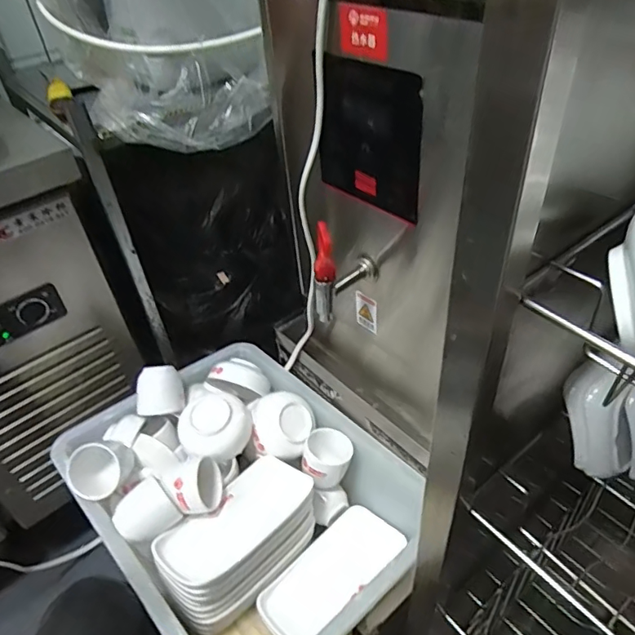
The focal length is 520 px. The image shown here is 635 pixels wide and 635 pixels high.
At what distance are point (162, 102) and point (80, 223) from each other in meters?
0.221

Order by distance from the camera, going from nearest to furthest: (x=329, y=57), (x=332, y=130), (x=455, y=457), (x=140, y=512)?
(x=455, y=457) < (x=329, y=57) < (x=332, y=130) < (x=140, y=512)

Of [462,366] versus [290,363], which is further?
[290,363]

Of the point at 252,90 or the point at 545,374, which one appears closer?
the point at 545,374

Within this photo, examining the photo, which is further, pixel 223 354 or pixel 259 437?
pixel 223 354

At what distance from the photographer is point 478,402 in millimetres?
320

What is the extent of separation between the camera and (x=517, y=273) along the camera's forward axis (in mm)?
265

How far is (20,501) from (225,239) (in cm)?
59.0

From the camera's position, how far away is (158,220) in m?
0.826

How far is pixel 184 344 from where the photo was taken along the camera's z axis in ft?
3.300

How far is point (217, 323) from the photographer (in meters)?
1.016

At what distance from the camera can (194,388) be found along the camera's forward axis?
847 mm

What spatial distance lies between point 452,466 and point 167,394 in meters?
0.548

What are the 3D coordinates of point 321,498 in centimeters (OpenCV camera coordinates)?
(0.6, 27.3, 78.1)

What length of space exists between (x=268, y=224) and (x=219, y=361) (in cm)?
26.6

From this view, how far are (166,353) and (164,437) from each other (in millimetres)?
197

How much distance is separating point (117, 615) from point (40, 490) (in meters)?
0.485

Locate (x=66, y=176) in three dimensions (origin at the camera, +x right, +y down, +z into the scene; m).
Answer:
(-0.354, -0.199, 0.729)

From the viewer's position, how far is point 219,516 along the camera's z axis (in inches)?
28.01

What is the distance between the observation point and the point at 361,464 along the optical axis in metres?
0.794

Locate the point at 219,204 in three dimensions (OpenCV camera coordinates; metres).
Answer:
(-0.166, -0.192, 0.879)

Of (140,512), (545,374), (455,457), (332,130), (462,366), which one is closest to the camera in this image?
(462,366)

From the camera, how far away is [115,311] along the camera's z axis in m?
0.878
